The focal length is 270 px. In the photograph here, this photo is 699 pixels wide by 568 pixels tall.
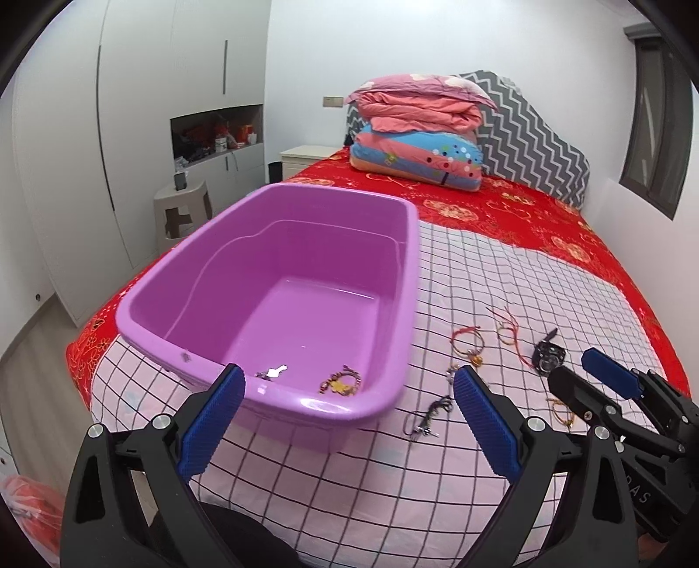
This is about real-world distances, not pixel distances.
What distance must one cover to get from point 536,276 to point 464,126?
79.5 centimetres

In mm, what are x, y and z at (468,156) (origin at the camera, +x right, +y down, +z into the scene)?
(535, -612, 1014)

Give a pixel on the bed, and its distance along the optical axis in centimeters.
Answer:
(546, 227), 99.0 centimeters

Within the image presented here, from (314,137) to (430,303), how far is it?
6.768 ft

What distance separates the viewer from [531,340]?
0.442 m

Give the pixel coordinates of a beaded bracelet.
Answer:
[341,381]

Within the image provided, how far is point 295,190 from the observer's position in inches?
16.70

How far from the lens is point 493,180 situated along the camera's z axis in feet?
4.754

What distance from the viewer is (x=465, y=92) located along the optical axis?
90.3cm

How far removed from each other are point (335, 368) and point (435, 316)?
0.710ft

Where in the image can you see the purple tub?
[375, 413]

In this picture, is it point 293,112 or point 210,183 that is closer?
point 210,183

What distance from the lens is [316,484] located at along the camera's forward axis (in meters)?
0.249

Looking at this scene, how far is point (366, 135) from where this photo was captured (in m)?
1.074

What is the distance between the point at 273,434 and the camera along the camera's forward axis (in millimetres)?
277

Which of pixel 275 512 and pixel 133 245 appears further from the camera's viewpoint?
pixel 133 245

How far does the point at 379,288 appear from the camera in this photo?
1.584ft

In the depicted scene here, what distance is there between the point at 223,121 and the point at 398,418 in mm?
2650

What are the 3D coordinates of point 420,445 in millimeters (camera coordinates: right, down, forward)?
(89, 194, 292)

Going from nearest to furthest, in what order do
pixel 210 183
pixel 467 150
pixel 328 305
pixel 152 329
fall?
1. pixel 152 329
2. pixel 328 305
3. pixel 467 150
4. pixel 210 183
